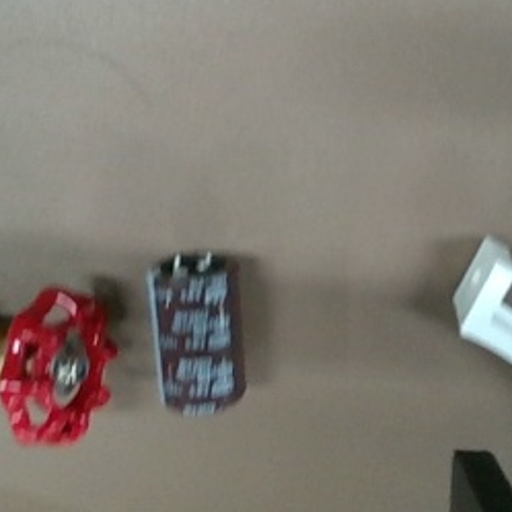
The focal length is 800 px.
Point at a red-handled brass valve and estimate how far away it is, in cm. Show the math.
Pixel: (60, 348)
Edge pixels: (45, 442), (69, 290)
Span in pixels = √((69 - 45)² + (442 - 290)²) = 154 px
Real span ≈ 4.8 cm
Depth = focal length · real span / span in pixels = 800 · 4.8 / 154 = 24.9 cm
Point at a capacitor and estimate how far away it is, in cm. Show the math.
Pixel: (192, 284)
Edge pixels: (190, 254), (202, 414)
Span in pixels = √((202 - 190)² + (414 - 254)²) = 160 px
Real span ≈ 5.2 cm
Depth = focal length · real span / span in pixels = 800 · 5.2 / 160 = 26.0 cm
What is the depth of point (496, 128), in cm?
25.4
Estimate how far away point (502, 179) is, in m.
0.257
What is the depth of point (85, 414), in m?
0.262
